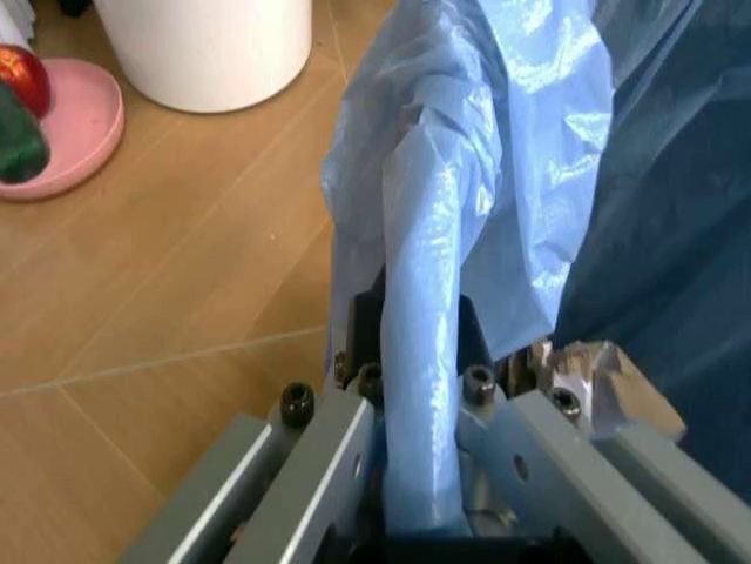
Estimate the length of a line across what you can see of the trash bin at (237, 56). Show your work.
Real size ≈ 29.2 cm
Opposite edges: (117, 56), (306, 56)
Size in pixels = 306 - 117 = 189 px
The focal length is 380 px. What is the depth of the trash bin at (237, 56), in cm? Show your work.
Depth = focal length * real size / size in pixels = 380 * 29.2 / 189 = 58.7 cm
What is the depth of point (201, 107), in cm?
59.7
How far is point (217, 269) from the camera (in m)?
0.49
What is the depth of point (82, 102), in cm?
57.5
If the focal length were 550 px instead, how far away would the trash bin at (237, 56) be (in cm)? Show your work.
Depth = focal length * real size / size in pixels = 550 * 29.2 / 189 = 85.0 cm
